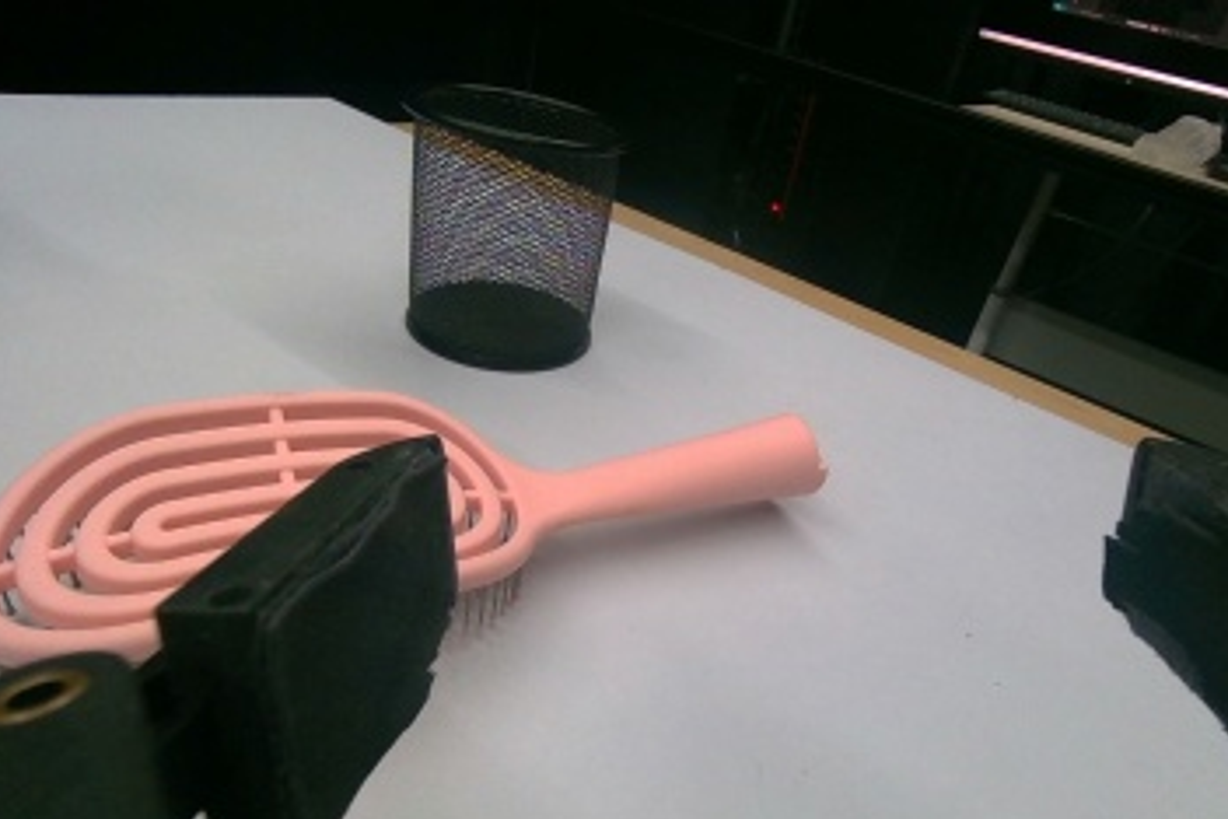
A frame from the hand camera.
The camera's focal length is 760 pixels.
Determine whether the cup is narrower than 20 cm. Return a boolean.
True
